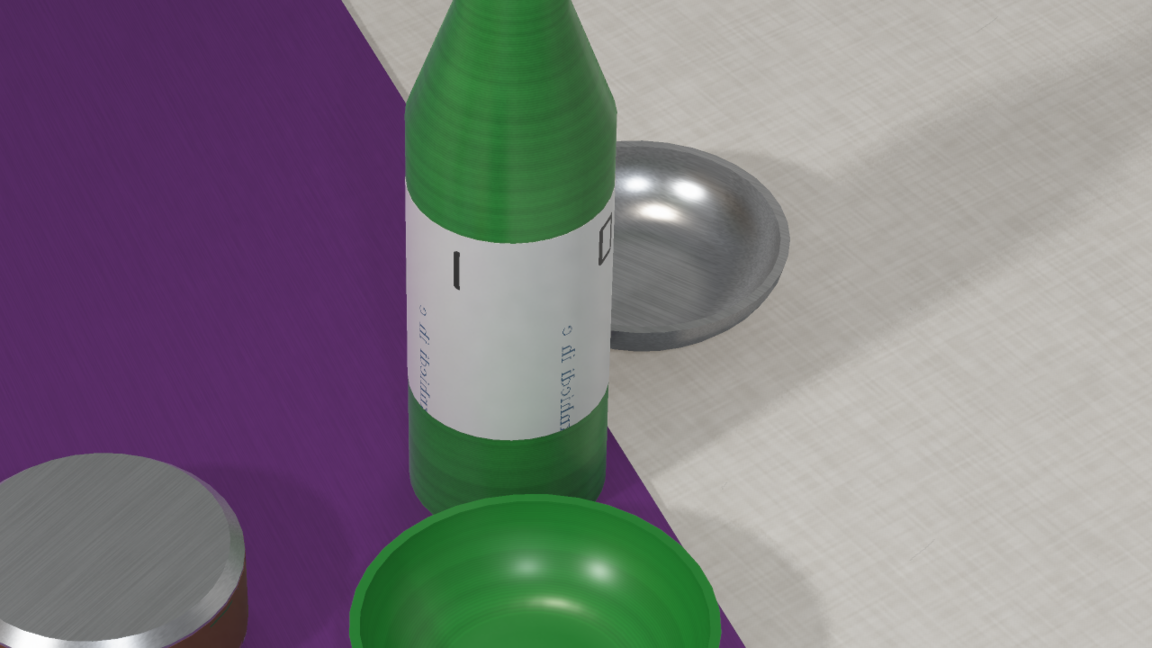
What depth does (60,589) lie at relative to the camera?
114.0cm

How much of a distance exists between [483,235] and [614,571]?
114 millimetres

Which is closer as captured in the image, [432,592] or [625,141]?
[432,592]

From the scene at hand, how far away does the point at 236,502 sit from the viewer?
1218mm

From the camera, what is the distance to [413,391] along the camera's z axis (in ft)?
3.92

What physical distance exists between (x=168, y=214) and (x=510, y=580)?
0.689ft

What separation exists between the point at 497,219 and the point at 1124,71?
1.125 ft

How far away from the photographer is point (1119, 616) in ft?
3.91

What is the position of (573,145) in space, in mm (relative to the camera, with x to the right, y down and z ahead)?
(-1, -50, 1121)

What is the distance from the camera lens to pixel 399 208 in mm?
1325

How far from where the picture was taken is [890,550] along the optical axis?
1.21 m

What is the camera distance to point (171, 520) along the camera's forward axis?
1162 mm

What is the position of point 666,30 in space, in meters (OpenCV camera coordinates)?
(0.031, -0.102, 1.405)

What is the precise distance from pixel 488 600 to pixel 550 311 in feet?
0.30

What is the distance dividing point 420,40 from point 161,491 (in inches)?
10.97

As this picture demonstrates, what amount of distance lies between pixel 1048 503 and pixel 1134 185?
0.523 ft

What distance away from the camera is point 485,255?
3.730 feet

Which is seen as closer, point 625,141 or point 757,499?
point 757,499

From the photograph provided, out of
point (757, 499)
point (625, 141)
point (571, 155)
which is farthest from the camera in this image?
point (625, 141)

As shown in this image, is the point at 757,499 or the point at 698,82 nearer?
the point at 757,499

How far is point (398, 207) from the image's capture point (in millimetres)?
1325

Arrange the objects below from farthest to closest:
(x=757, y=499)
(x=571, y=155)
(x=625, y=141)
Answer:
(x=625, y=141) > (x=757, y=499) > (x=571, y=155)

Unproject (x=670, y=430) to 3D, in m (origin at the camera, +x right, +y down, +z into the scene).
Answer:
(0.029, 0.033, 1.250)
